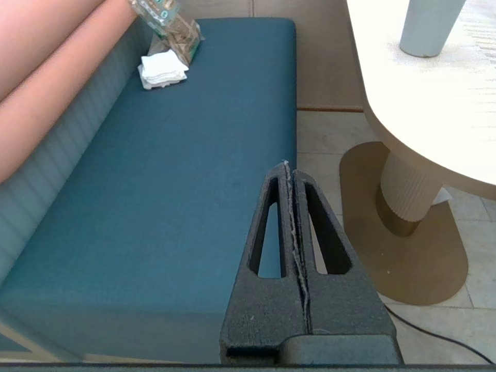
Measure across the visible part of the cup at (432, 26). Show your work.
Actual span ≈ 6.1 cm
Opposite edges: (405, 20), (450, 30)
Span in pixels = √((450 − 405)² + (30 − 20)²) = 46 px
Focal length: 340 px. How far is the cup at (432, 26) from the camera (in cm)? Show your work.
Distance = focal length × actual span / span in pixels = 340 × 6.1 / 46 = 45.1 cm
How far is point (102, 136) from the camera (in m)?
0.841
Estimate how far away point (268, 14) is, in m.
1.359
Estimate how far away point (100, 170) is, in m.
0.756
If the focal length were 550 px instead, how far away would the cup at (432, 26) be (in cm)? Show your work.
Distance = focal length × actual span / span in pixels = 550 × 6.1 / 46 = 72.9 cm
